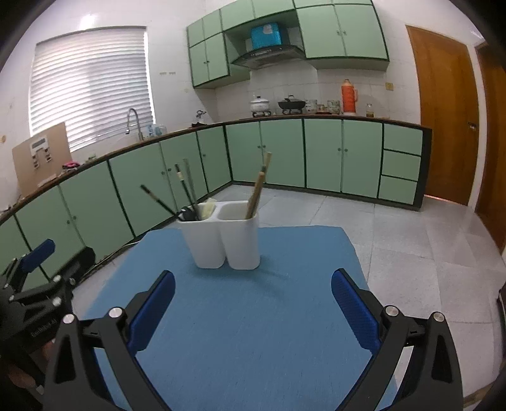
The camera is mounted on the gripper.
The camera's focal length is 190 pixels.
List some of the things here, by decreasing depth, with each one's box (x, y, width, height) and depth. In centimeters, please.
- white pot: [250, 96, 19, 17], 189.1 cm
- black range hood: [232, 45, 73, 24], 149.4 cm
- orange thermos: [341, 79, 17, 35], 126.2 cm
- glass jar: [366, 103, 8, 15], 126.1 cm

